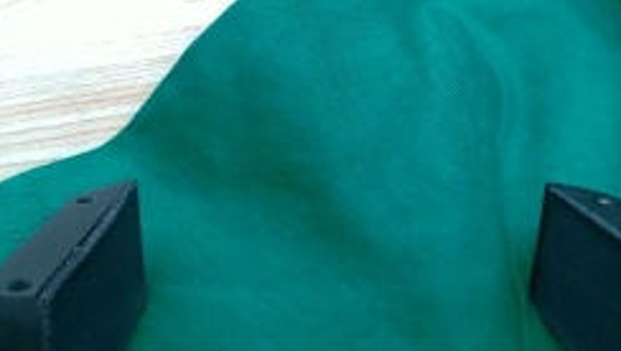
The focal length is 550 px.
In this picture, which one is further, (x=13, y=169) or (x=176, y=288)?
(x=13, y=169)

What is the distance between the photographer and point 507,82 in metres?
0.115

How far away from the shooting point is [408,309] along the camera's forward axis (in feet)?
0.285

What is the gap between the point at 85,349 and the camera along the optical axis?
0.067m

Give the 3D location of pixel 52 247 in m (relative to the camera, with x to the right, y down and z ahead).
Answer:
(-0.032, 0.009, 0.067)

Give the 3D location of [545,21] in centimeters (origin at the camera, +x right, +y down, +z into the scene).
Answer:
(5.4, -3.5, 12.8)

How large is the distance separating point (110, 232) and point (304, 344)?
0.111 ft

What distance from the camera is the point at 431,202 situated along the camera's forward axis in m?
0.095

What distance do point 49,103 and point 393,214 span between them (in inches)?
3.25

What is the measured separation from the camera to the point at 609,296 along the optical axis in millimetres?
74

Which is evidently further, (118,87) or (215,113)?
(118,87)

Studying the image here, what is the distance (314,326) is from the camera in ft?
0.283

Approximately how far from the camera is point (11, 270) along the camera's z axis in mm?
62

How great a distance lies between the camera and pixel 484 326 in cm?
8.6

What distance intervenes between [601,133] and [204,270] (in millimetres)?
80

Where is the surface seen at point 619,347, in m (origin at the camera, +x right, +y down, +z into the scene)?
(0.040, 0.022, 0.072)

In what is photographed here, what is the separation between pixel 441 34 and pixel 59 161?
0.266 feet

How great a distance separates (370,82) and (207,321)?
0.052 meters

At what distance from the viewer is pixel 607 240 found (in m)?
0.074

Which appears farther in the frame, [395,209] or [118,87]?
[118,87]

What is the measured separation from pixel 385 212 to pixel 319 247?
0.50 inches
